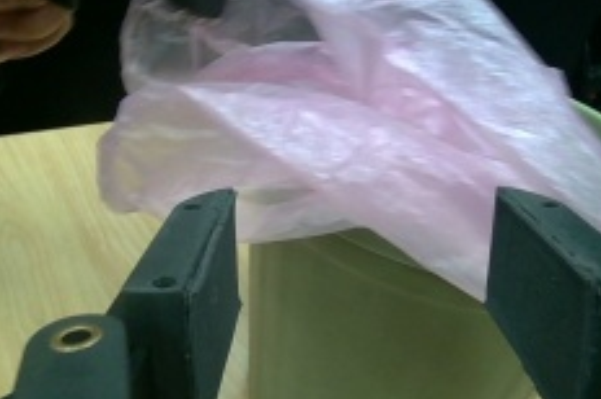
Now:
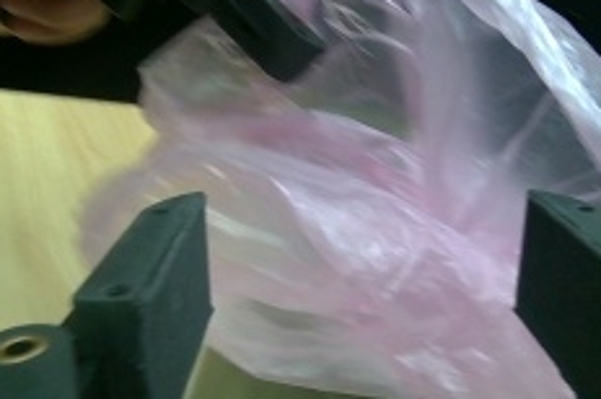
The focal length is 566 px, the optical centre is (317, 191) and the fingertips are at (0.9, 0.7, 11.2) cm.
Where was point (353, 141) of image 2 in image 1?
[293, 56]
